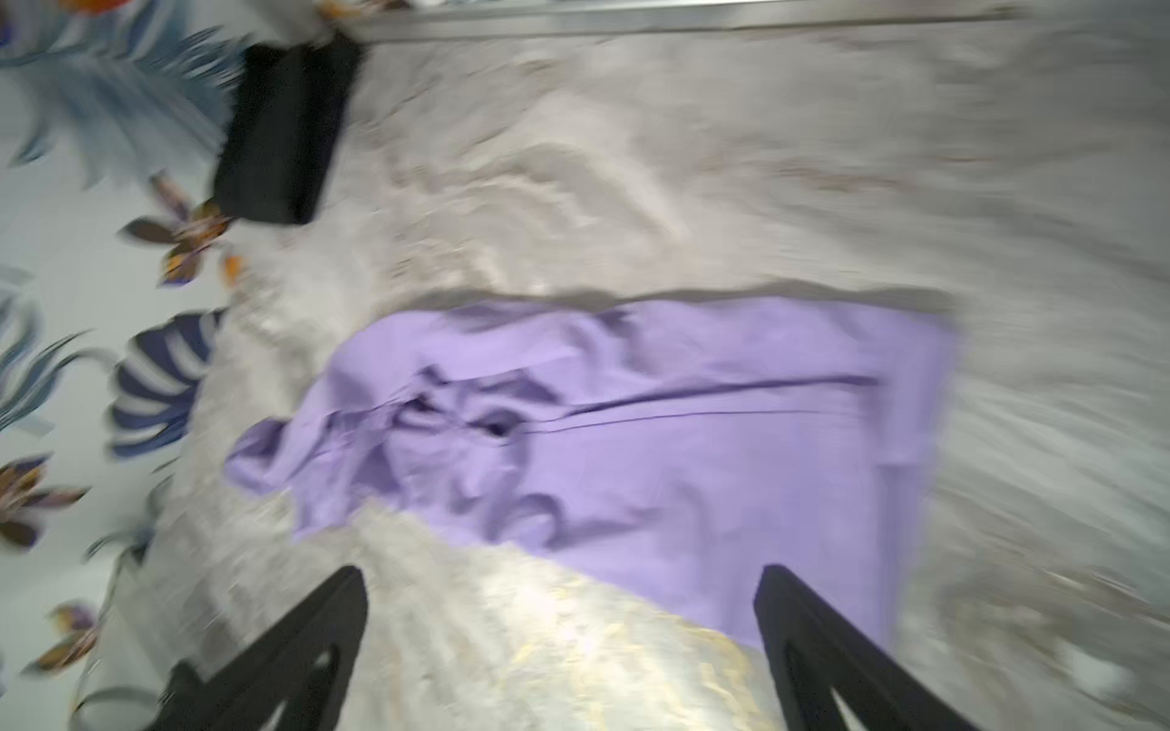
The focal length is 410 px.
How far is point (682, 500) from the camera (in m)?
0.273
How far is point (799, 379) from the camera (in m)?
0.256
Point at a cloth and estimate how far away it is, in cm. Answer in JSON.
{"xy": [676, 445], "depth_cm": 27.9}
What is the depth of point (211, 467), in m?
0.483
